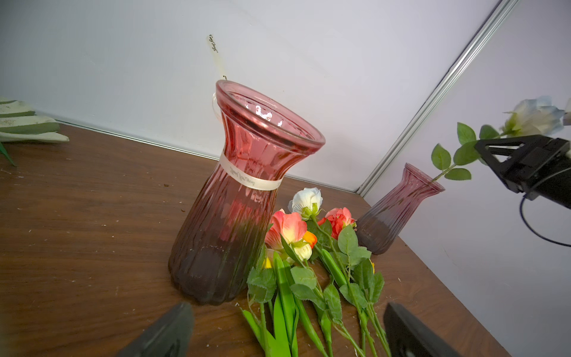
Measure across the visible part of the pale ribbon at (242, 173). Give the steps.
Actual size ≈ 5.6 cm
Opposite edges: (219, 164), (277, 188)
Size in the image = √((277 − 219)² + (188 − 164)²) = 63 px
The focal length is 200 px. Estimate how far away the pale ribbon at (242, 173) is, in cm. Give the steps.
Distance = focal length × actual size ÷ size in the image = 200 × 5.6 ÷ 63 = 17.8 cm
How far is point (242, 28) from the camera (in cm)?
39.8
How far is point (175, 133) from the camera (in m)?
0.471
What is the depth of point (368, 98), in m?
0.616
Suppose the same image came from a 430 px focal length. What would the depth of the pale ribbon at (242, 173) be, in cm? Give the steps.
Distance = focal length × actual size ÷ size in the image = 430 × 5.6 ÷ 63 = 38.2 cm
